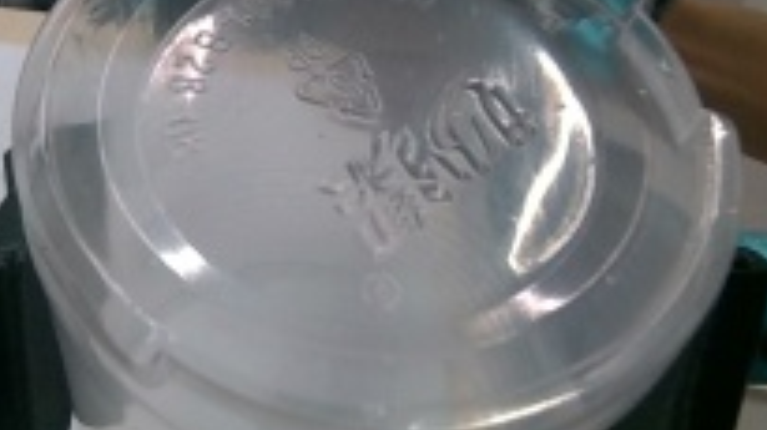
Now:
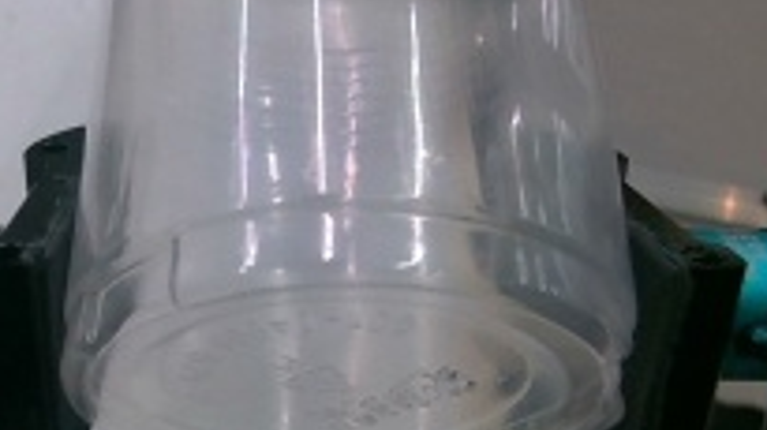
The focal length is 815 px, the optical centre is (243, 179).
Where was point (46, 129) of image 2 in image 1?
hidden
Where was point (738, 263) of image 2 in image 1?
on the gripper
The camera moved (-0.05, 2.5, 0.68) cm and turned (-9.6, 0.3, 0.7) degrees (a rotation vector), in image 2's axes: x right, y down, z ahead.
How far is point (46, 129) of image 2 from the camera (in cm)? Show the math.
In image 1: hidden, so can't triangulate
Depth by eye ≈ 31.7 cm
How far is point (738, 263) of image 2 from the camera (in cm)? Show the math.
In image 1: it moves with the camera, so can't triangulate
Depth by eye ≈ 7.7 cm
